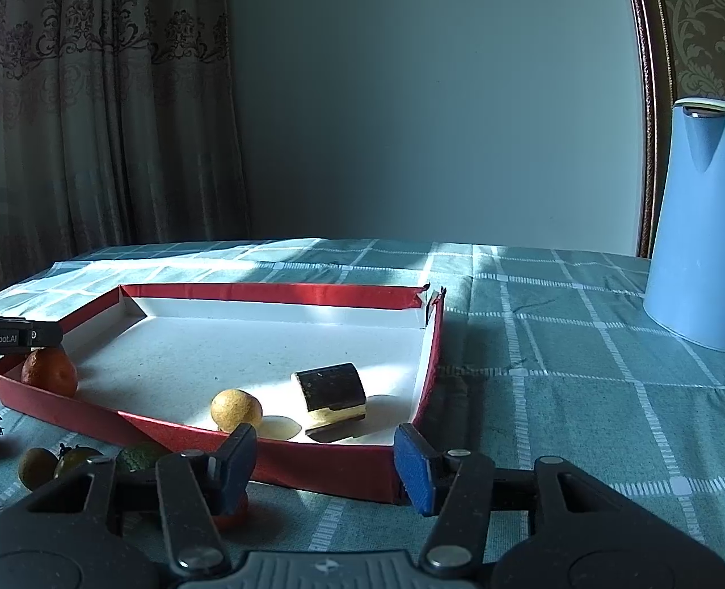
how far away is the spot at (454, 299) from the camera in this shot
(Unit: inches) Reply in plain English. As far as I can tell, the spot at (454, 299) is 16.1 in from the camera.
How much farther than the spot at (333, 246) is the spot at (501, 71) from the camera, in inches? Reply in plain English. Seen from the camera, the spot at (501, 71) lies further off than the spot at (333, 246) by about 11.7 in.
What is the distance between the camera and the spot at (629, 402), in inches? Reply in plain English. From the viewpoint of this photo, the spot at (629, 402) is 9.2 in away.
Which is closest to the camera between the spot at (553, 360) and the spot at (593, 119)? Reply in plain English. Of the spot at (553, 360) and the spot at (593, 119), the camera is closer to the spot at (553, 360).
